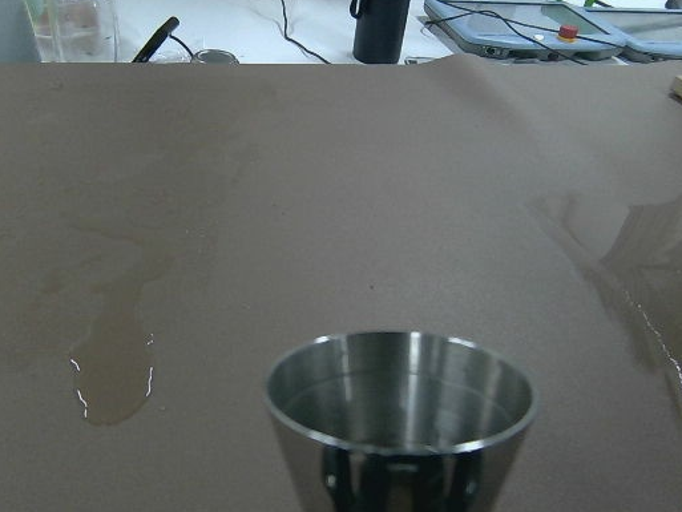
Q: Can you tell how far point x=148, y=128 is from the camera (millimeters)?
A: 448 millimeters.
Q: Can you tell how much farther the camera is from point x=508, y=11 than from point x=181, y=325 (millimeters)?
A: 804 millimeters.
Q: How far does point x=181, y=325 sit from point x=186, y=338 (millimeters)?
A: 10 millimeters.
Q: So how far away from us is point x=185, y=17 in this picture (millimeters)?
A: 951 millimeters.
Q: What's the camera's distance to point x=596, y=261 (millimeters)?
A: 385 millimeters.
